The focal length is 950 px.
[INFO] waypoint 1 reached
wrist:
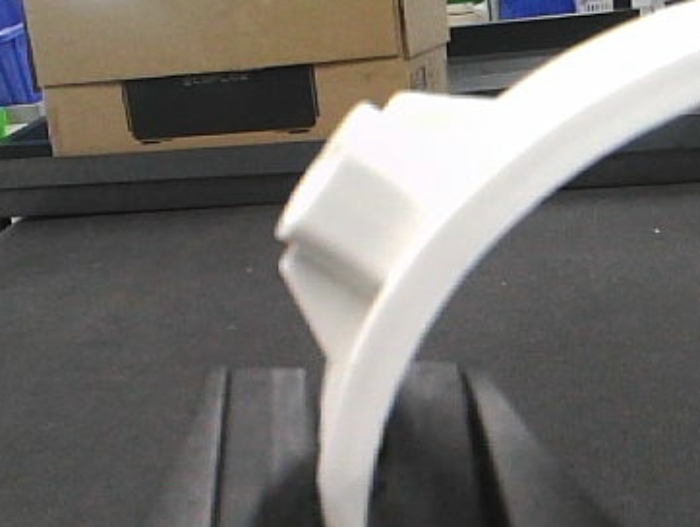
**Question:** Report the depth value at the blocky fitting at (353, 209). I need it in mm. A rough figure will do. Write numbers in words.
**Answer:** Eighty-seven millimetres

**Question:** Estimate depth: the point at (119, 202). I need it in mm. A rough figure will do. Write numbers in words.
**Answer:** One thousand one hundred fifty-five millimetres

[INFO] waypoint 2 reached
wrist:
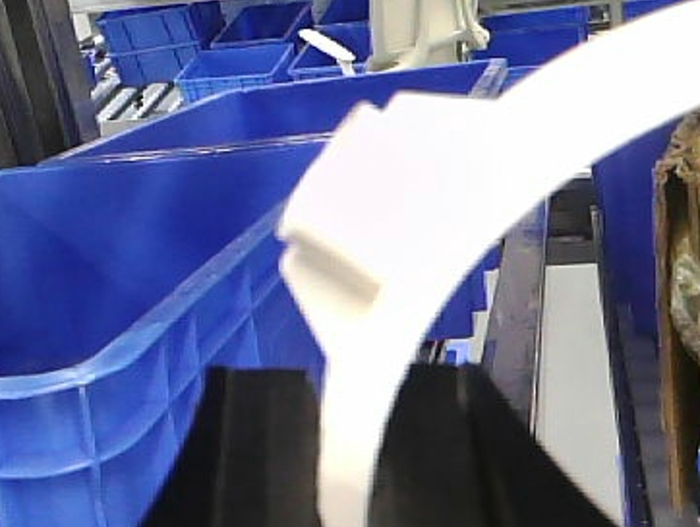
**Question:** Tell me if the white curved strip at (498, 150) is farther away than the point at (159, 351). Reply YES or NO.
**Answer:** NO

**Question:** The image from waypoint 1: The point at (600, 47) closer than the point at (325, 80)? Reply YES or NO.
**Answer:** YES

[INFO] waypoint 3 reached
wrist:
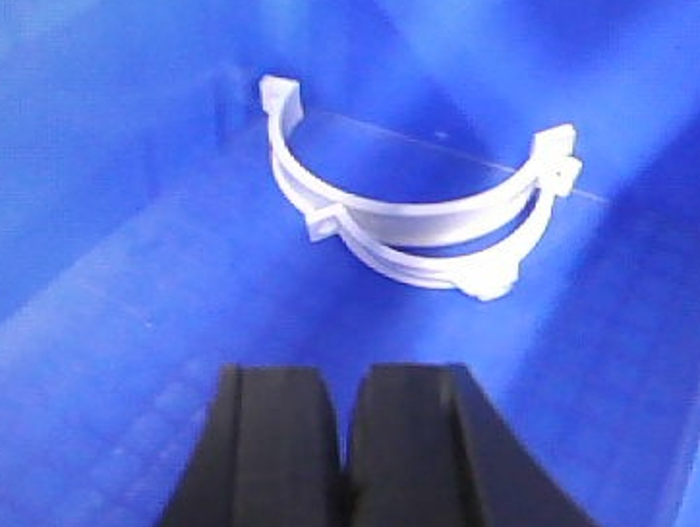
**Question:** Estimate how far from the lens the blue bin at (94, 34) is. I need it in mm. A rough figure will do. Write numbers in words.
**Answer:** Four hundred thirty-five millimetres

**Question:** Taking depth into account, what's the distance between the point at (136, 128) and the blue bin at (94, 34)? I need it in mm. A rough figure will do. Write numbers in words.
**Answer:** Sixty-eight millimetres

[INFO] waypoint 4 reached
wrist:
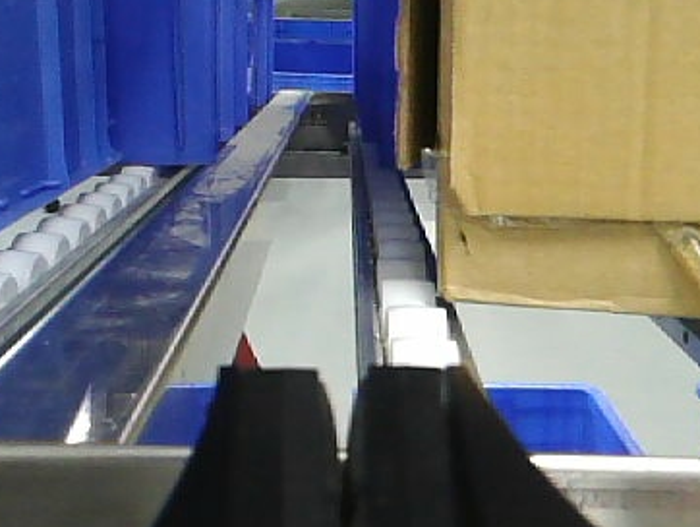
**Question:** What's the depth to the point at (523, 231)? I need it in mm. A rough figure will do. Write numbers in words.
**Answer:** Three hundred forty-nine millimetres

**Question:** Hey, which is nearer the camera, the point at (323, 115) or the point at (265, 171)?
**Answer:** The point at (265, 171)

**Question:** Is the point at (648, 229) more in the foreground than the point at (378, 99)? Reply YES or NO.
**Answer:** YES

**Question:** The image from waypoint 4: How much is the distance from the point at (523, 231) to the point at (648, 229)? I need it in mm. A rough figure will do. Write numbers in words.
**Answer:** Forty-four millimetres

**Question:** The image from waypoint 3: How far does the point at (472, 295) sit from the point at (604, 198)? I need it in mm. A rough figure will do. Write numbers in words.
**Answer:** One hundred eight millimetres

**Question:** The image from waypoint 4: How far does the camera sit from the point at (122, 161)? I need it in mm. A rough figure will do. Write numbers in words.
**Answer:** Six hundred sixty millimetres

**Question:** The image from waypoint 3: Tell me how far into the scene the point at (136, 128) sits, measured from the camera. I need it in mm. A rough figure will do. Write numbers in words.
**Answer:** Four hundred ninety-three millimetres

